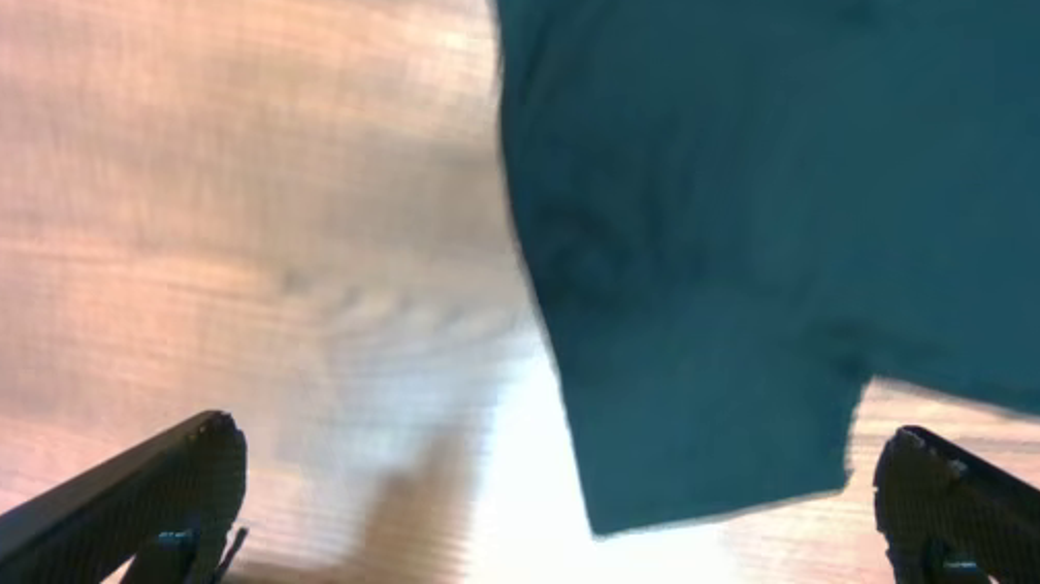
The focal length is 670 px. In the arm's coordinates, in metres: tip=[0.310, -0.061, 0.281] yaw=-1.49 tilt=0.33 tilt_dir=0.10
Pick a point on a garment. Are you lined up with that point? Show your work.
Garment: at (863, 108)
Where the gripper would land: (568, 209)
Gap right in the picture ≈ 0.162 m
Gap up in the picture ≈ 0.059 m
Picture right, in the arm's axes = (cos(yaw), sin(yaw)) = (cos(-1.49), sin(-1.49)) = (0.081, -0.997)
Picture up, in the arm's axes = (-sin(yaw), cos(yaw)) = (0.997, 0.081)
Move = gap right · picture right + gap up · picture up = 0.162 · (0.081, -0.997) + 0.059 · (0.997, 0.081) = (0.072, -0.157) m
New position = tip + move = (0.310, -0.061) + (0.072, -0.157) = (0.382, -0.218) m
Length of the move = √(0.072² + (-0.157)²) = 0.173 m
Lined up (within 0.02 m)? 0.173 ≥ 0.02, so no
